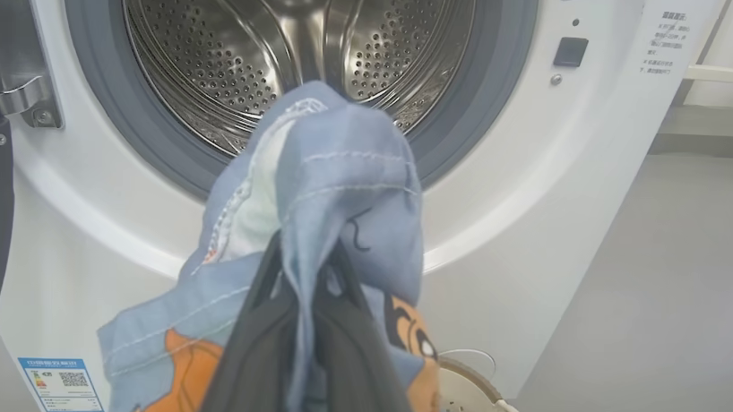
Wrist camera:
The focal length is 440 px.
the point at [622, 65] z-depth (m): 0.353
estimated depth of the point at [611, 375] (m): 0.694
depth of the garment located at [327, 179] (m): 0.088
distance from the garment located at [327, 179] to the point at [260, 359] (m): 0.037
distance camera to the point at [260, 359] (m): 0.066
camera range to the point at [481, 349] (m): 0.532
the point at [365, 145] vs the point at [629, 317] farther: point at [629, 317]
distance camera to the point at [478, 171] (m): 0.407
